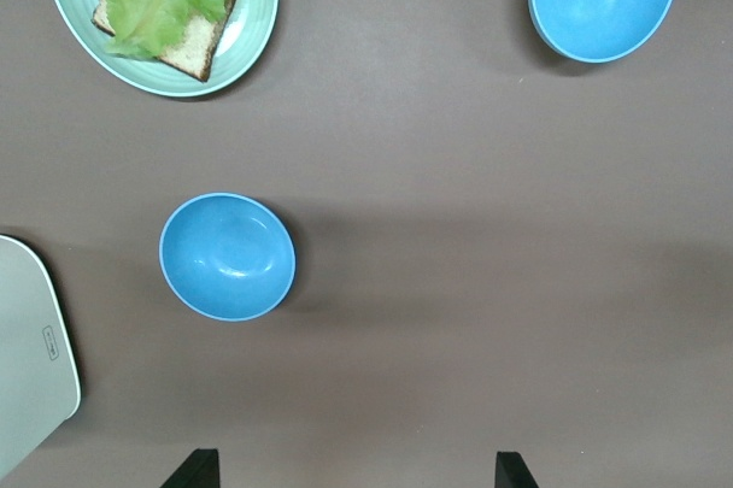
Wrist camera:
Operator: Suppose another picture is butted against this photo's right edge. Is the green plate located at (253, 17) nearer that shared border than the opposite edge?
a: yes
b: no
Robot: b: no
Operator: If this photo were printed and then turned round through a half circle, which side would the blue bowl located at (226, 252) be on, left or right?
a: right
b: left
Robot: a: right
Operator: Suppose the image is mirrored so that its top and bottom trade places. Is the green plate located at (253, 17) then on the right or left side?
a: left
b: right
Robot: a: left
